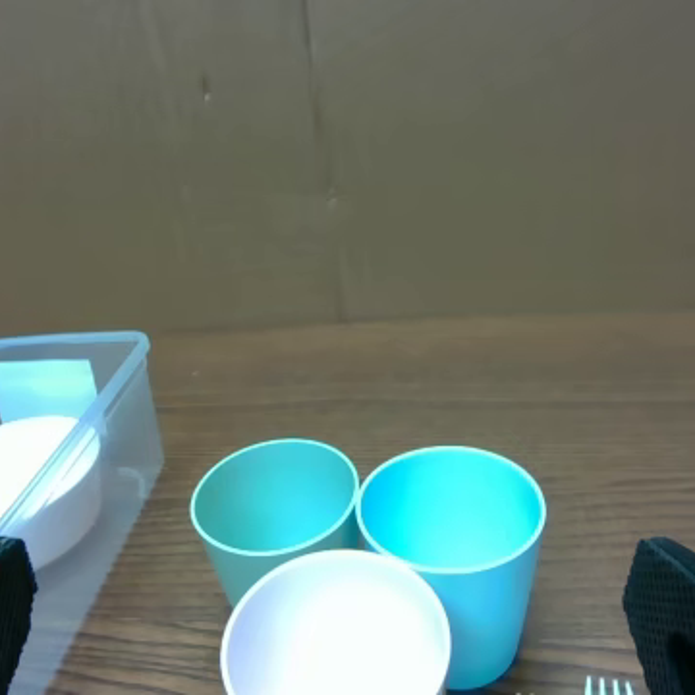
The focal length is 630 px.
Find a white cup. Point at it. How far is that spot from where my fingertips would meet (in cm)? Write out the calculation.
Where the fingertips would meet: at (319, 575), depth ≈ 9.5 cm
White cup: at (336, 624), depth ≈ 22.3 cm
Ahead = object depth − fingertip depth = 22.3 − 9.5 = 12.8 cm
Right of the fingertips ≈ 0.6 cm
Down from the fingertips ≈ 6.5 cm
Distance = √(ahead² + right² + down²) = √(12.8² + 0.6² + 6.5²) = 14.4 cm
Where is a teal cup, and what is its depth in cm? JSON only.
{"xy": [452, 500], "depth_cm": 29.5}
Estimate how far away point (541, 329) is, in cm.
57.6
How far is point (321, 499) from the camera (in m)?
0.312
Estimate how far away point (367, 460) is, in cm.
43.1
